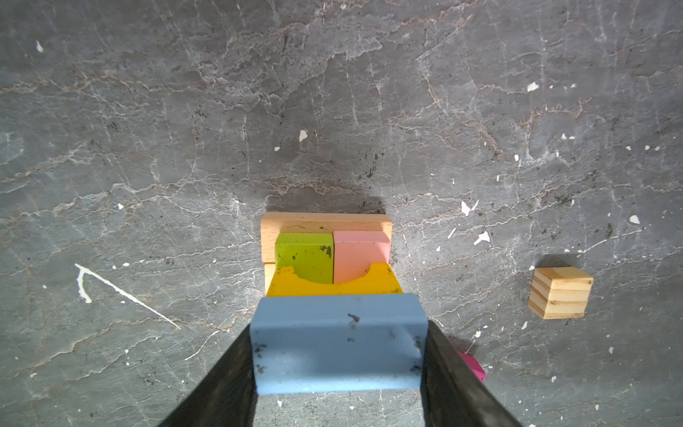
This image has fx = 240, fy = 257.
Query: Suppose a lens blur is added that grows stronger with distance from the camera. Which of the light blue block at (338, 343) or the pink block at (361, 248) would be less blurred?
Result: The light blue block
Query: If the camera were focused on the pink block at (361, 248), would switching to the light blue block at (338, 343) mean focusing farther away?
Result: No
